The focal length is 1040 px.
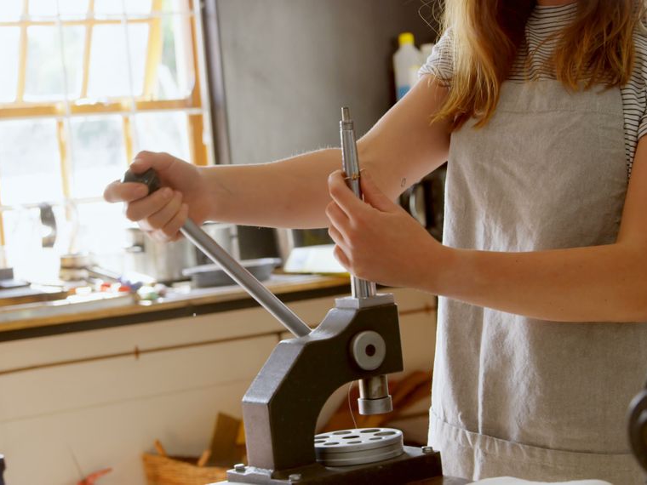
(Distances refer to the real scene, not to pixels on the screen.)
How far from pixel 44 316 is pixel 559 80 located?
6.42 ft

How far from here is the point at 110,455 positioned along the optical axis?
9.89ft

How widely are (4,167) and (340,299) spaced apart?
289 cm

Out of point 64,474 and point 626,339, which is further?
point 64,474

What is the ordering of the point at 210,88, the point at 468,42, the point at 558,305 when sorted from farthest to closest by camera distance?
1. the point at 210,88
2. the point at 468,42
3. the point at 558,305

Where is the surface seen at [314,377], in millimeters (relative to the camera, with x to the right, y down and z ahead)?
(-8, 128, 980)

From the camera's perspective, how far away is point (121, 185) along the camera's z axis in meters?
1.27

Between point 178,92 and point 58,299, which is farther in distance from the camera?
point 178,92

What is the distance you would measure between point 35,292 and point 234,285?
2.17 ft

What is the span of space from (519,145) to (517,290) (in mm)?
265

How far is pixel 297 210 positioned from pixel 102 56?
2.56m

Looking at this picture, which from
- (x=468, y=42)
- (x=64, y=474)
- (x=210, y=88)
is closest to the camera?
(x=468, y=42)

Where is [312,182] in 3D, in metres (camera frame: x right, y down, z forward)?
(-0.02, -0.09, 1.50)

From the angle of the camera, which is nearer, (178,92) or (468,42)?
(468,42)

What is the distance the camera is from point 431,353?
11.8 ft

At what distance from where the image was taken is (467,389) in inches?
55.7

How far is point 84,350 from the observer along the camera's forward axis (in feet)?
9.76

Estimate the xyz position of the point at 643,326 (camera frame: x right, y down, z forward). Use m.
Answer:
(0.40, 0.11, 1.30)

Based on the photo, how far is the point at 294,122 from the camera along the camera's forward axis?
402 cm

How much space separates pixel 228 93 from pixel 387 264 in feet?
9.33

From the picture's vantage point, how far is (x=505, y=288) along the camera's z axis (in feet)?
3.87

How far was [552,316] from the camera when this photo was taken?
3.99ft

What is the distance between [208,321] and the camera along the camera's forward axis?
3163 millimetres
